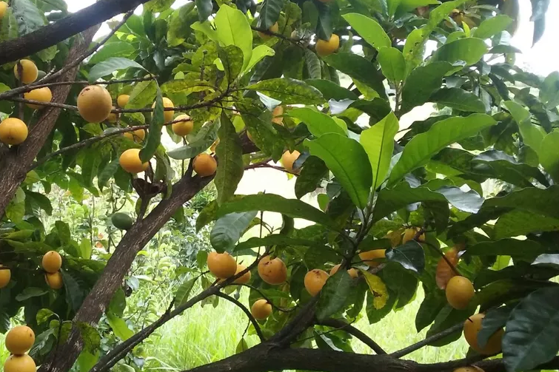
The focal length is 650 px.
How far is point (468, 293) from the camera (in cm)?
91.4
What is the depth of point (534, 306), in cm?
78.4
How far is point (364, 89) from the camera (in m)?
1.102
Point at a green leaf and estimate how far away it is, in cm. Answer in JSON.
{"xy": [277, 207], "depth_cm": 89.6}
